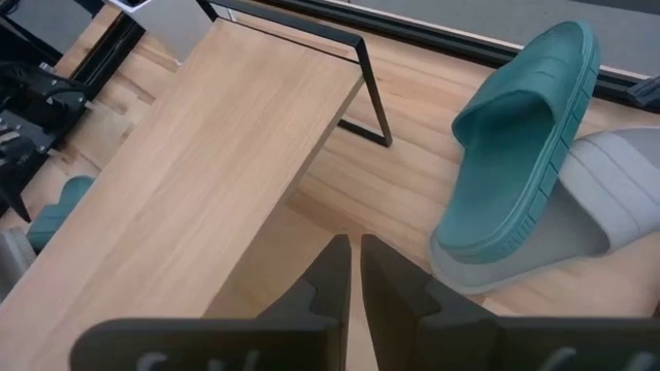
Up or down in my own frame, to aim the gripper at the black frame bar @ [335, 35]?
Up.

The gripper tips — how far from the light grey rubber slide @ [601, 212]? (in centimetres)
Around 25.3 cm.

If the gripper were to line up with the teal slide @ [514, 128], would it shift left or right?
Right.

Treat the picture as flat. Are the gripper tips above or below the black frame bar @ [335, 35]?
Below.

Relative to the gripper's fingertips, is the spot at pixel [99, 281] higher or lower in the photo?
Lower.

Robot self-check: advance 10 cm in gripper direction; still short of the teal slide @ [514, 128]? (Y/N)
Y.

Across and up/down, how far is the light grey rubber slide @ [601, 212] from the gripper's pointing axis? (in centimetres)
20.4 cm to the right, 5.4 cm down.

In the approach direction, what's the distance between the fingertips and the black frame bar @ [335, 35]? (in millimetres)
Around 186 mm.

